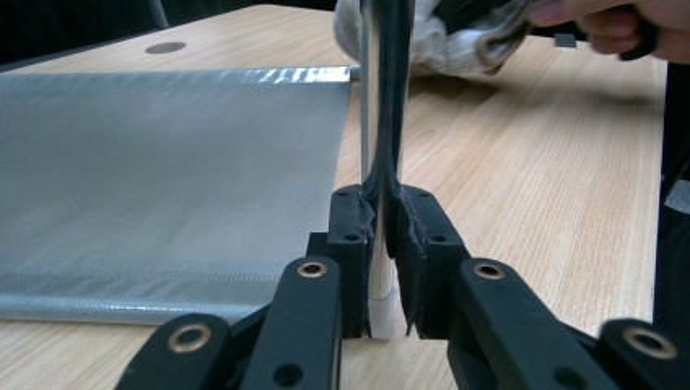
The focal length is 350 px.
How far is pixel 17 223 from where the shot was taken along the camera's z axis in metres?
0.195

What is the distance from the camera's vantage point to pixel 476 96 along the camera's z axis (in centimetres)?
30.1

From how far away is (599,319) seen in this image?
0.137m

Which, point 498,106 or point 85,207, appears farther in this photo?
point 498,106

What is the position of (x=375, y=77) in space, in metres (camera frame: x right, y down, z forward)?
(0.006, -0.025, 0.075)

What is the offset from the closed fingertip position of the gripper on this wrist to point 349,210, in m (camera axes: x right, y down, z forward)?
(-0.009, -0.004, -0.022)

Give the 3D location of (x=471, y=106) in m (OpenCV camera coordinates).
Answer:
(0.102, -0.073, 0.287)

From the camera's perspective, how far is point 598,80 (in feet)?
1.052

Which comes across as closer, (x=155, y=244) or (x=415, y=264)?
(x=415, y=264)

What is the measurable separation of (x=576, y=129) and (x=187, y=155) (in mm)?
277

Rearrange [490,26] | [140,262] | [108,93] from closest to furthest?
[140,262]
[490,26]
[108,93]

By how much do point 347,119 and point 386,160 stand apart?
0.197m

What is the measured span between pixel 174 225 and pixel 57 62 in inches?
15.23

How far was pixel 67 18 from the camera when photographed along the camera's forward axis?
142.7 cm

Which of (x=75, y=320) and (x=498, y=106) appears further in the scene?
(x=498, y=106)

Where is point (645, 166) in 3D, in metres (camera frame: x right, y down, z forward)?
(0.184, -0.018, 0.216)

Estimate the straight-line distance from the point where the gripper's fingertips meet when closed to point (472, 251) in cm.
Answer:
7.7

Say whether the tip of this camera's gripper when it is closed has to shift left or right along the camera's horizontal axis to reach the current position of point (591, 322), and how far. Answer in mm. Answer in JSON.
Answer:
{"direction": "right", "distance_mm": 86}

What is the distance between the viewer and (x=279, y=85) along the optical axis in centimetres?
33.6

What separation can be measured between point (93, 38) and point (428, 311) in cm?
191.8

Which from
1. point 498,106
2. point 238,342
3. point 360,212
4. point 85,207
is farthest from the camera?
point 498,106

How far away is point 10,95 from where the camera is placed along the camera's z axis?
0.345 m

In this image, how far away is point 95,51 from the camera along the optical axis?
0.456 metres

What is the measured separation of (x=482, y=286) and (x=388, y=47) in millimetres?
50

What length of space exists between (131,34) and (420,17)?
1713mm

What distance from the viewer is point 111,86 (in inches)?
13.83

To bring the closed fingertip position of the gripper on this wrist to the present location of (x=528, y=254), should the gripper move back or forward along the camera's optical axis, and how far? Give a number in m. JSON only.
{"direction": "forward", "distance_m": 0.051}
